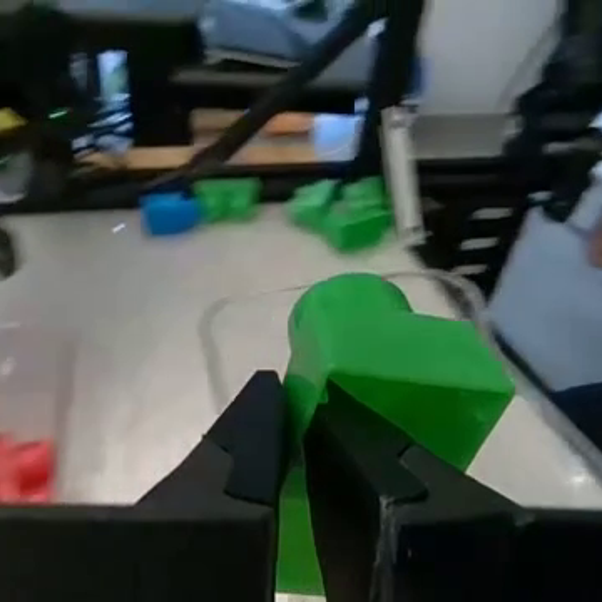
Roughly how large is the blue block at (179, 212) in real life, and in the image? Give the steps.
True size ~ 6.0 cm
Edges: (143, 216), (201, 210)
Size in pixels = sqrt((201 - 143)**2 + (216 - 210)**2) = 58 px
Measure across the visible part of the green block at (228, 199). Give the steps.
True size ~ 6.4 cm
Edges: (198, 201), (258, 198)
Size in pixels = sqrt((258 - 198)**2 + (201 - 198)**2) = 60 px
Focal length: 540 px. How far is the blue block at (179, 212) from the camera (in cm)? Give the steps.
Depth = focal length * true size / size in pixels = 540 * 6.0 / 58 = 55.9 cm
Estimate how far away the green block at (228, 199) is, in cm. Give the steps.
Depth = focal length * true size / size in pixels = 540 * 6.4 / 60 = 57.6 cm
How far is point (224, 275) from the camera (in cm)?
51.2
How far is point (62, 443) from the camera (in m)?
0.35
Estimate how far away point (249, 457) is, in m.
0.07
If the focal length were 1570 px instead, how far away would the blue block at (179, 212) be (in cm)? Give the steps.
Depth = focal length * true size / size in pixels = 1570 * 6.0 / 58 = 162.4 cm
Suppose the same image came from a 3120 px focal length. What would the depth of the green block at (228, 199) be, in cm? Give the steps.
Depth = focal length * true size / size in pixels = 3120 * 6.4 / 60 = 332.8 cm
